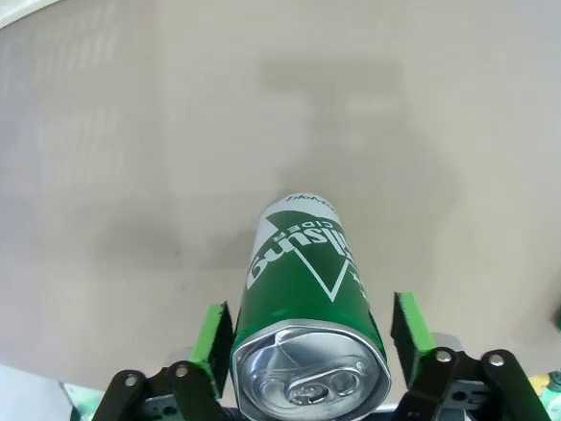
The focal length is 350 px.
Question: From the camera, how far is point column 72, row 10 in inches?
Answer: 7.4 inches

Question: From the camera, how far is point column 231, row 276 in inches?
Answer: 9.3 inches

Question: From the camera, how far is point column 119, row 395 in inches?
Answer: 3.5 inches

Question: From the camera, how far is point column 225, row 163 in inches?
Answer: 8.4 inches

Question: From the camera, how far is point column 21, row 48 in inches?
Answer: 7.7 inches

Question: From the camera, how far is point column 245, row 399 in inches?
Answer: 4.1 inches

